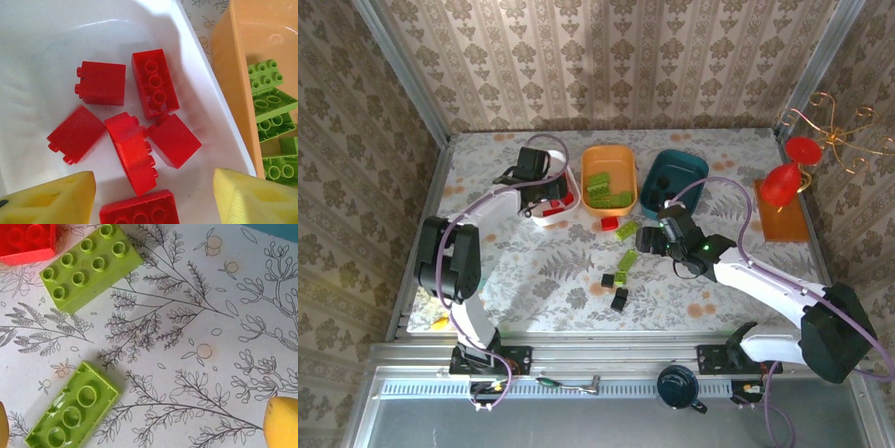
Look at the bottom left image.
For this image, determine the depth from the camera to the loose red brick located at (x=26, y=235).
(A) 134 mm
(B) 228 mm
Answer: B
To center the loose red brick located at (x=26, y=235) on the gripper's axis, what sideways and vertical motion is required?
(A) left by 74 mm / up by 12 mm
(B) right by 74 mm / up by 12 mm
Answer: A
